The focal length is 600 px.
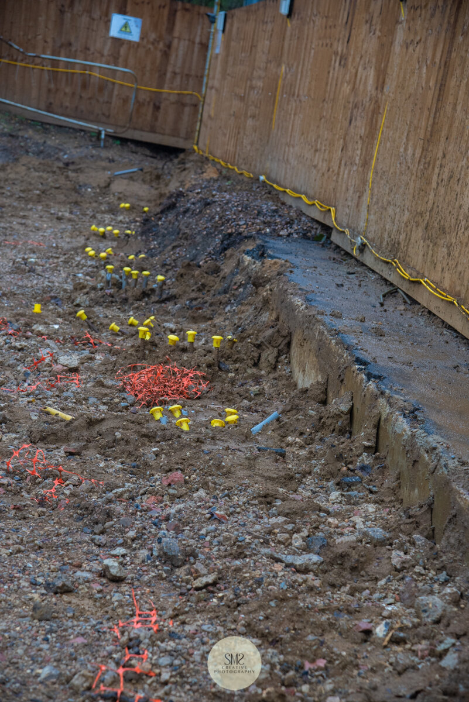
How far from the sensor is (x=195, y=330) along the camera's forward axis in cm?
547

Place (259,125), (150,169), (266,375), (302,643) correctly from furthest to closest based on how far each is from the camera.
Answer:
(150,169)
(259,125)
(266,375)
(302,643)

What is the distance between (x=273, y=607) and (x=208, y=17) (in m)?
11.9

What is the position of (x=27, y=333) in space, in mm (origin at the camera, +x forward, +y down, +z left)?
(5012, -145, 1737)

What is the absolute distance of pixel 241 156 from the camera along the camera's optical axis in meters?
9.22

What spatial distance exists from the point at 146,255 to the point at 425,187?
409cm

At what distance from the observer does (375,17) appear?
543 cm

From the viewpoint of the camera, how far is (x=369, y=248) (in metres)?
5.32

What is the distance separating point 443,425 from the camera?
2.78 m

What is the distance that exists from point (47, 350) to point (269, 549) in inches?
113

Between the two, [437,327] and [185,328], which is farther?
[185,328]

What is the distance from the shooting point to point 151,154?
12.2 m

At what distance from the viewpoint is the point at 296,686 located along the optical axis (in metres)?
1.93

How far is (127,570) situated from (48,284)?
441cm

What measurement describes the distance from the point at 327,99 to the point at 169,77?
22.0ft

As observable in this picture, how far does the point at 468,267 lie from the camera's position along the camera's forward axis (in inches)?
148

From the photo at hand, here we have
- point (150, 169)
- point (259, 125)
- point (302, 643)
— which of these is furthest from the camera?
point (150, 169)

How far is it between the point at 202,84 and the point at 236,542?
1137cm

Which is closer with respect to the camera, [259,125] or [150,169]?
[259,125]

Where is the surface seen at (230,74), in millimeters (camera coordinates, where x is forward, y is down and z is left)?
(10000, -4625, 59)

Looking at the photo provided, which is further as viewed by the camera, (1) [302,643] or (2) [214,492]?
(2) [214,492]

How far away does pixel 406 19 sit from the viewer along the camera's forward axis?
15.9ft

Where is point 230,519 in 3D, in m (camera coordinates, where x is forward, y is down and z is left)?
(2.79, 0.79, 0.02)
